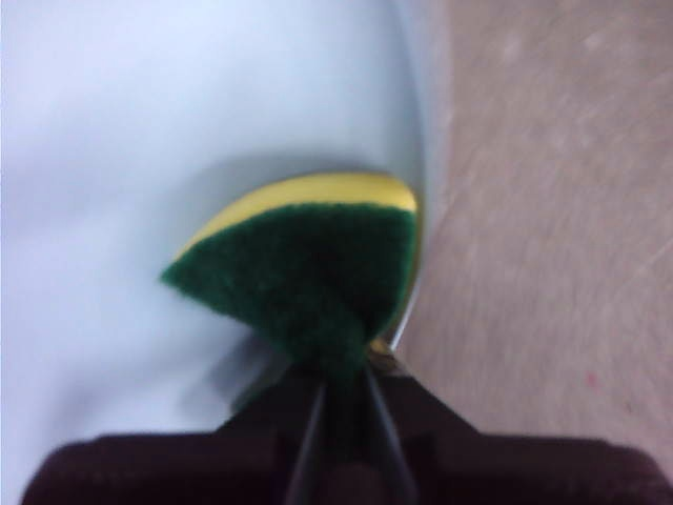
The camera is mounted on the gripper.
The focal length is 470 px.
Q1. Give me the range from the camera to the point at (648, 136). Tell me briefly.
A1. Depth: 0.406 m.

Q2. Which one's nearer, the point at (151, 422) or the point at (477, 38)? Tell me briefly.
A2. The point at (151, 422), it seems.

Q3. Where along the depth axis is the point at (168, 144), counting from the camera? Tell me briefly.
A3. Somewhere near 0.140 m.

